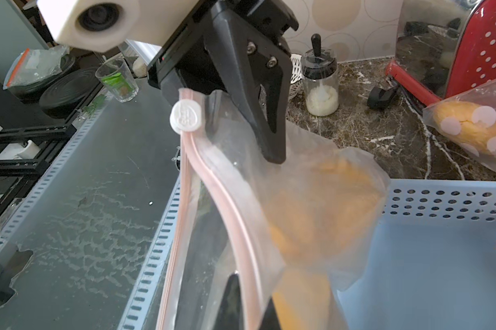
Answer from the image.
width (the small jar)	60 mm
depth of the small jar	473 mm
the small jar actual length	148 mm
